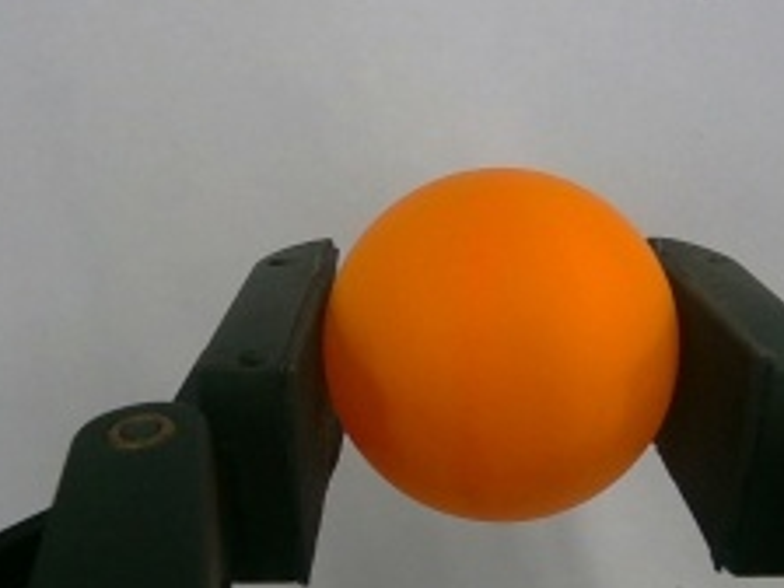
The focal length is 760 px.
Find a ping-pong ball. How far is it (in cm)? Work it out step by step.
Position in the image: (502, 330)
Edges: (377, 220), (625, 467)
Span in pixels = √((625 − 377)² + (467 − 220)²) = 350 px
True span ≈ 4.2 cm
Distance from the camera = focal length × true span ÷ span in pixels = 760 × 4.2 ÷ 350 = 9.1 cm
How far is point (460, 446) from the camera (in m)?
0.087
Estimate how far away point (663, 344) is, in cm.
9.0
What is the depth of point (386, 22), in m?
0.183
